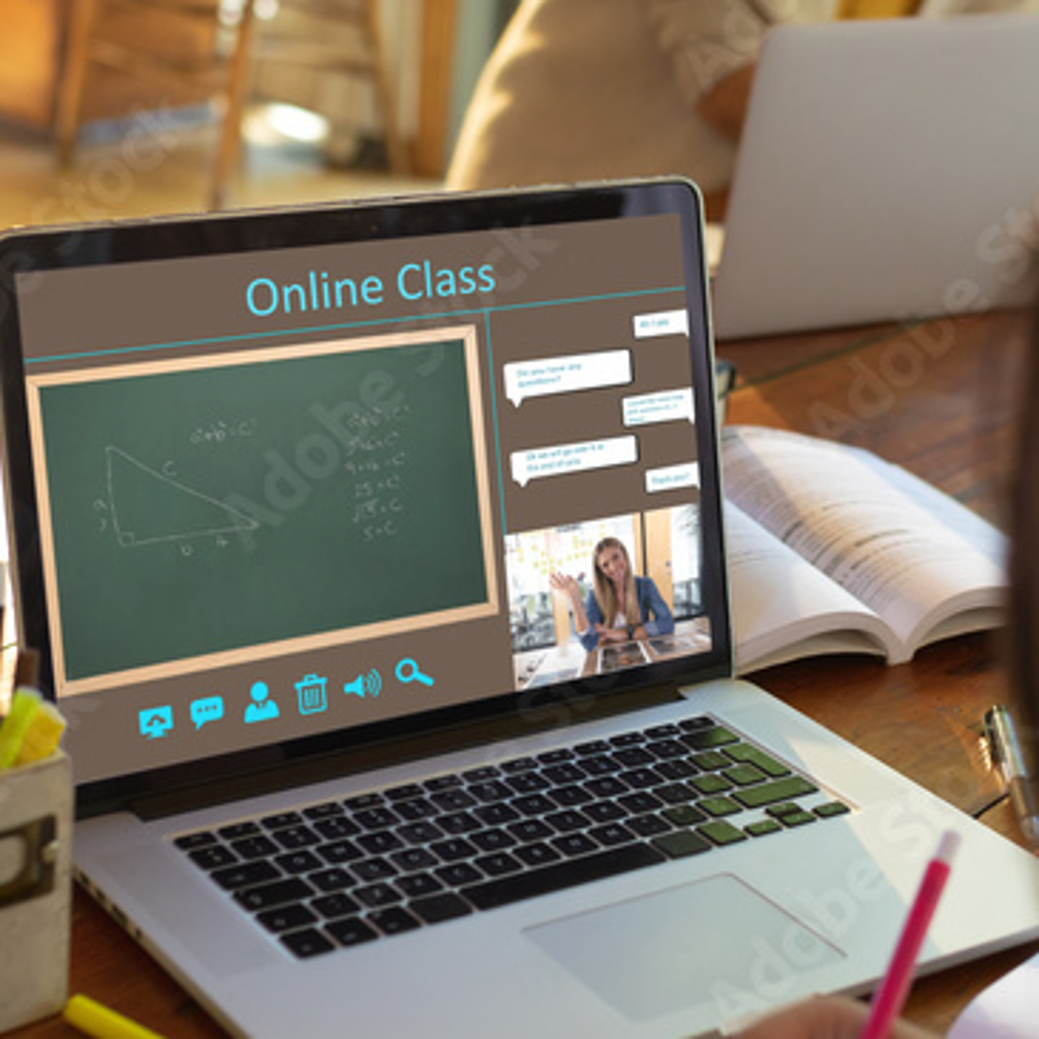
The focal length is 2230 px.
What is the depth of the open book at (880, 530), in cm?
123.2
